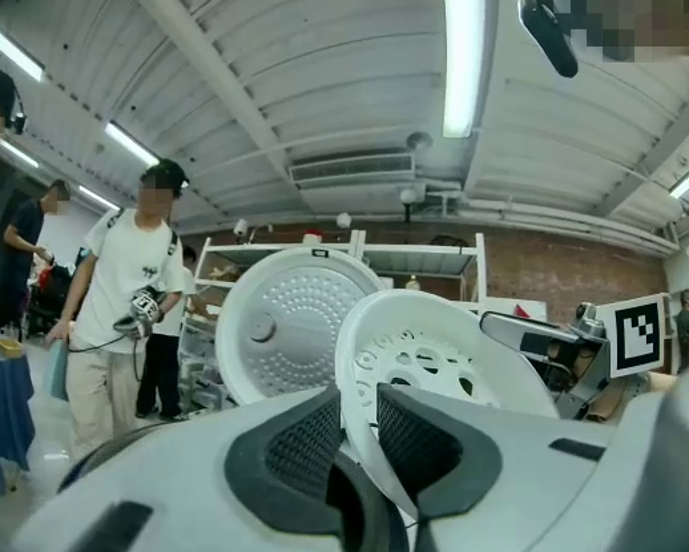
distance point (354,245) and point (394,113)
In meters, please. Approximately 1.175 meters
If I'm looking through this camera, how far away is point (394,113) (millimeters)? Approximately 1396 millimeters
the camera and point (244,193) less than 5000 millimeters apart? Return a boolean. True
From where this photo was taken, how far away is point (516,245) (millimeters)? Approximately 1826 millimeters
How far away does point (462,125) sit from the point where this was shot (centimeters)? Approximately 102.3 centimeters
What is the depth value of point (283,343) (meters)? Approximately 0.268 meters
